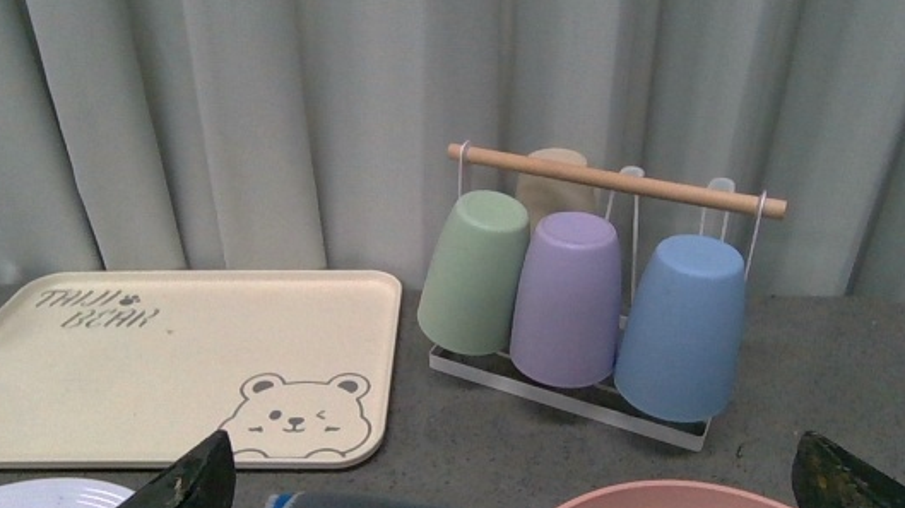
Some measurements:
Relative to where the hand is now, is the cup rack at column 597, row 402 left or right?
right
With 20cm more along my pointing direction, would I still be short of the cup rack? (Y/N)
Y
